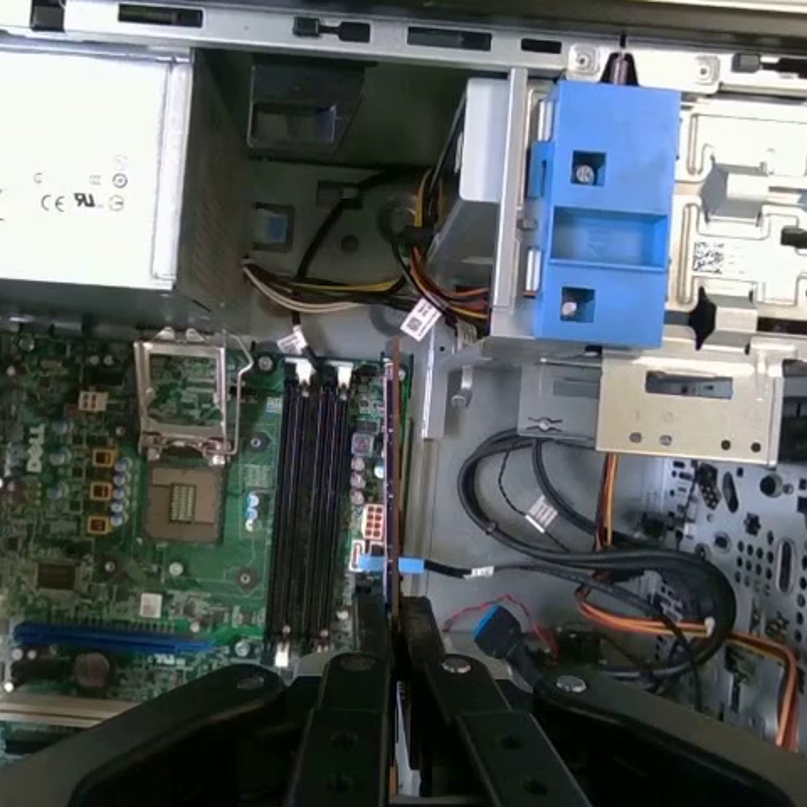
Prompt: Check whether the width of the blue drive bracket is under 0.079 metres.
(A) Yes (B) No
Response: A

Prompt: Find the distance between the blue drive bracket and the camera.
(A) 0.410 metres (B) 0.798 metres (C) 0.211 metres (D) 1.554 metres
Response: C

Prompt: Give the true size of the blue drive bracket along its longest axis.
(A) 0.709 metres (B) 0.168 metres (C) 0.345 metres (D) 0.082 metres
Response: D

